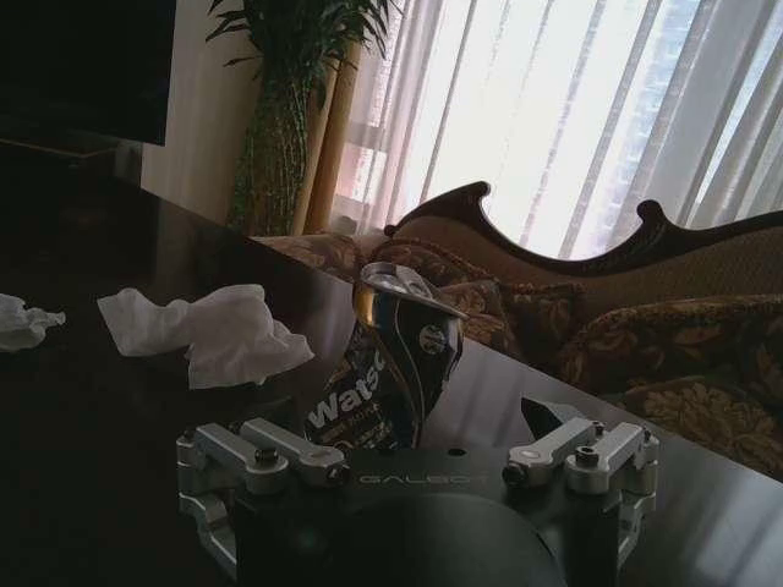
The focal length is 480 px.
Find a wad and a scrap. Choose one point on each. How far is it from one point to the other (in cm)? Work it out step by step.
Wad: at (209, 334), depth: about 27.1 cm
Scrap: at (25, 323), depth: about 25.6 cm
Difference in the image plane: about 9.6 cm
Depth difference = 27.1 - 25.6 = 1.5 cm
Straight-line distance = sqrt(difference in the image plane^2 + depth difference^2) = sqrt(9.6^2 + 1.5^2) = 9.7 cm
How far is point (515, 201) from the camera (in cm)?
215.6
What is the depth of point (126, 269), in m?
0.421
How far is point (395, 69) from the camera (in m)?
2.424
